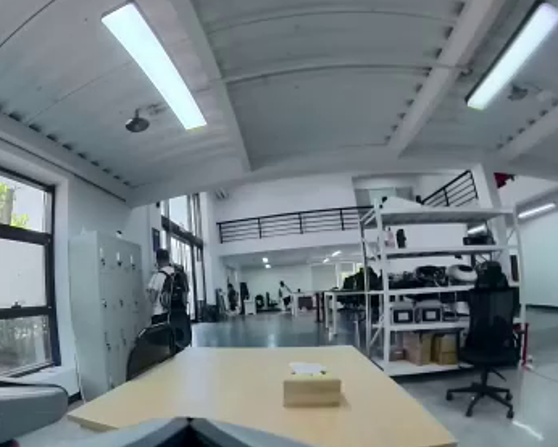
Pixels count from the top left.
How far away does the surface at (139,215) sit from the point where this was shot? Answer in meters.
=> 3.498 m.
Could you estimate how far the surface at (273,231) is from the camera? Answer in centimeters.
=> 538.6 cm.
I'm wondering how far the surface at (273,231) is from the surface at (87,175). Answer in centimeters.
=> 374.7 cm.
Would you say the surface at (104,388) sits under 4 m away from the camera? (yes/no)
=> Yes.
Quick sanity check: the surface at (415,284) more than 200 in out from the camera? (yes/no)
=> No.
